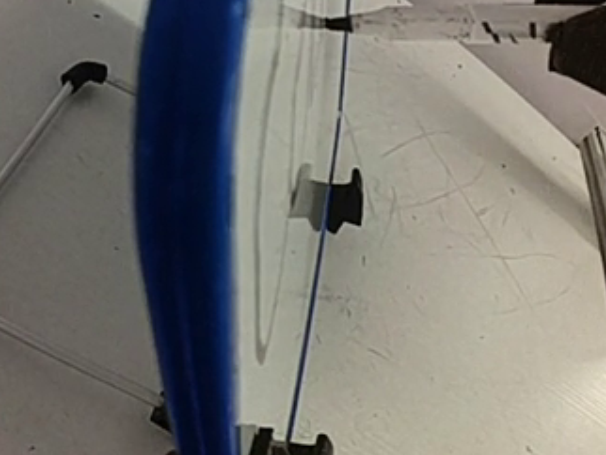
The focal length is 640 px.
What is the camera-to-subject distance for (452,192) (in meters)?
0.47

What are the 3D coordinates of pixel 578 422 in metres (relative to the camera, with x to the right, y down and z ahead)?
(0.187, 0.135, 0.397)

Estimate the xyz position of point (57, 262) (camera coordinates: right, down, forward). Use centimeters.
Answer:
(-10.0, 1.6, 24.8)

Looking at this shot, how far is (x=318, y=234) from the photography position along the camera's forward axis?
13.85 inches

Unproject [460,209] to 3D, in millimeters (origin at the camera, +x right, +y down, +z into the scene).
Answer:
(115, -12, 463)

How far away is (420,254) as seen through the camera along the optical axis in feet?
1.31

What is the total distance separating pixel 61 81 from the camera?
306 millimetres

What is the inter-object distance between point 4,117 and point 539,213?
0.45 m

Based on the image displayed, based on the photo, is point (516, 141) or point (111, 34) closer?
point (111, 34)

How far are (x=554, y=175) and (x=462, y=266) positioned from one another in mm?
267

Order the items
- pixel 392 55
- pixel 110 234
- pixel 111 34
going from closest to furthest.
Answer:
1. pixel 110 234
2. pixel 111 34
3. pixel 392 55

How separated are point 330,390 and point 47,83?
20.5 cm

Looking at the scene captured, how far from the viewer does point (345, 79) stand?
1.563ft

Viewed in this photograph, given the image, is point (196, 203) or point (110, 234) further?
point (110, 234)

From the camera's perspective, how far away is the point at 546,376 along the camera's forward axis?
0.41 metres

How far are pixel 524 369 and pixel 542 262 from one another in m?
0.13

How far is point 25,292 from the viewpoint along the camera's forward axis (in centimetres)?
23.1

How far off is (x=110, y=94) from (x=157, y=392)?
163 millimetres

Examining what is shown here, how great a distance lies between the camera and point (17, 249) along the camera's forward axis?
0.24 metres

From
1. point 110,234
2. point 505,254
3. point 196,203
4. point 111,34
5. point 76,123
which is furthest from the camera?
point 505,254

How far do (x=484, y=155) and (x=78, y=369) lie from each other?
417mm

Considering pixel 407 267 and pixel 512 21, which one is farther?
pixel 407 267

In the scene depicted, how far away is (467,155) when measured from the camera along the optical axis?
526 millimetres
